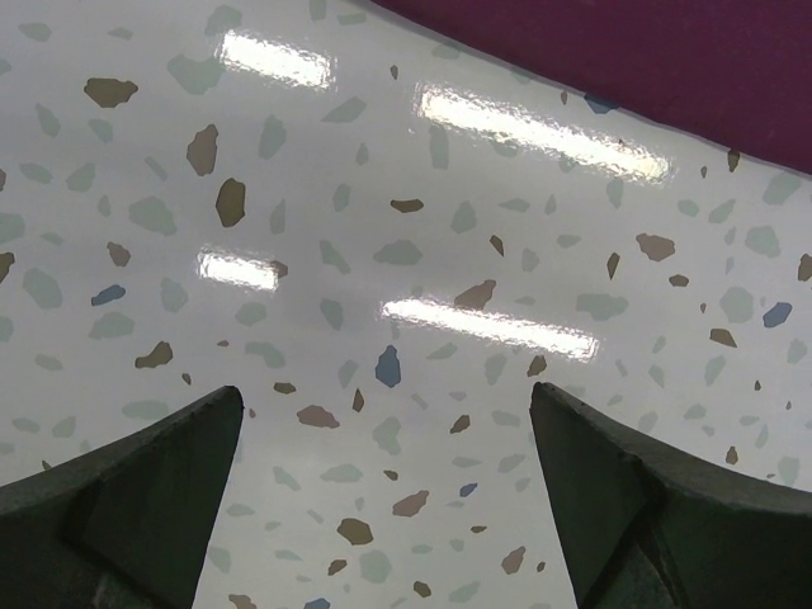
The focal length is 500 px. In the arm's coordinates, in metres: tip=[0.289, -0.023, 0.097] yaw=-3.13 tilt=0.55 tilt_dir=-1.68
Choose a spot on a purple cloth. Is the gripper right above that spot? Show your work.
Purple cloth: pixel (717, 70)
Going straight down, the gripper lands at: (381, 307)
Gap right in the picture ≈ 0.143 m
Gap up in the picture ≈ 0.103 m
Picture right, in the arm's axes = (cos(yaw), sin(yaw)) = (cos(-3.13), sin(-3.13)) = (-1.000, -0.012)
Picture up, in the arm's axes = (-sin(yaw), cos(yaw)) = (0.012, -1.000)
Move = gap right * picture right + gap up * picture up = 0.143 * (-1.000, -0.012) + 0.103 * (0.012, -1.000) = (-0.142, -0.105) m
New position = tip + move = (0.289, -0.023) + (-0.142, -0.105) = (0.147, -0.128) m
Distance to move = sqrt((-0.142)^2 + (-0.105)^2) = 0.177 m
Lined up (within 0.02 m)? 0.177 >= 0.02, so no
